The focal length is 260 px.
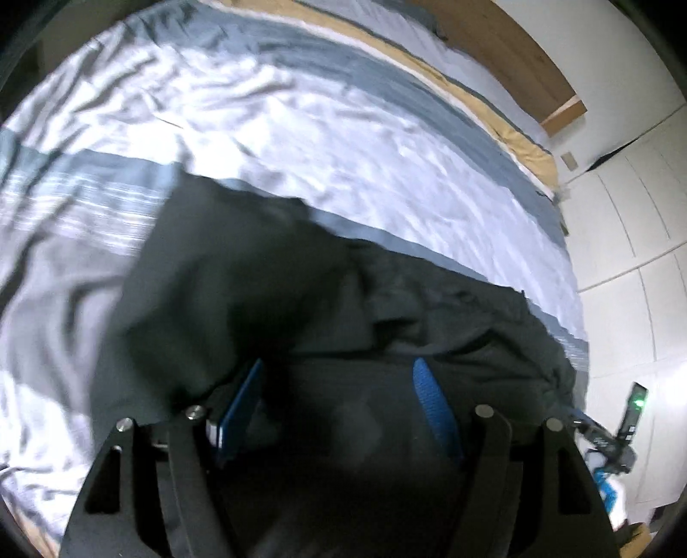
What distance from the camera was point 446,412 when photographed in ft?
0.257

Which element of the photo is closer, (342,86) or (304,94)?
(304,94)

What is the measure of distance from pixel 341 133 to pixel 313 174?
105 mm

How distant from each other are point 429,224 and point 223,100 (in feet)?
1.105

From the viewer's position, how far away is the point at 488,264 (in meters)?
0.382

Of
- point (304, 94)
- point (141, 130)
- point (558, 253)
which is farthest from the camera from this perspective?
point (558, 253)

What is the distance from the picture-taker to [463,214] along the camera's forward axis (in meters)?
0.396

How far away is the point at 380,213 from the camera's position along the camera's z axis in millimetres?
311

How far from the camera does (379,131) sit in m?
0.372

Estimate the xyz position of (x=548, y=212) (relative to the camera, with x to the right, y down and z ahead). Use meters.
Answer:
(0.758, -0.275, 0.714)

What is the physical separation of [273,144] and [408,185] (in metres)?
0.197

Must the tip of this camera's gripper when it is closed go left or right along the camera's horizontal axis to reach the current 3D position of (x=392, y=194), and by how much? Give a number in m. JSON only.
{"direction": "right", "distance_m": 0.069}

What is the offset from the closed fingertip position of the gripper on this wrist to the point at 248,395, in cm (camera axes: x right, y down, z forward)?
(-3.6, 0.8, -3.6)

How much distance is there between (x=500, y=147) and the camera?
68.0 centimetres

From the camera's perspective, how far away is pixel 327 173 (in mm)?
295

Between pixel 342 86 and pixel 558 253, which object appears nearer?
pixel 342 86

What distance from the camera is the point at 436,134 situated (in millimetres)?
457

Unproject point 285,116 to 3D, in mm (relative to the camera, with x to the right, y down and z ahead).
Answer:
(-74, -232, 297)

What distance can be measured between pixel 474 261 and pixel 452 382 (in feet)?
1.087

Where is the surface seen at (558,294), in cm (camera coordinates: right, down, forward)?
(56.0, 1.6, 50.9)

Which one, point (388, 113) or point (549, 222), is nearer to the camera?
point (388, 113)

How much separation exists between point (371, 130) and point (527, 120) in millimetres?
992

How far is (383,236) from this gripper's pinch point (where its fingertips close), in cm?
20.2

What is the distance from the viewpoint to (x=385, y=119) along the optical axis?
393mm

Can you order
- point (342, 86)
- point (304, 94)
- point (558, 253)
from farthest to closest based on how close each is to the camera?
point (558, 253), point (342, 86), point (304, 94)

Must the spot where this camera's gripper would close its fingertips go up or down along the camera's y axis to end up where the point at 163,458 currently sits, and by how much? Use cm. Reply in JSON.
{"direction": "down", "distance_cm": 2.0}

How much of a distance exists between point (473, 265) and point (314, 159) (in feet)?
0.895
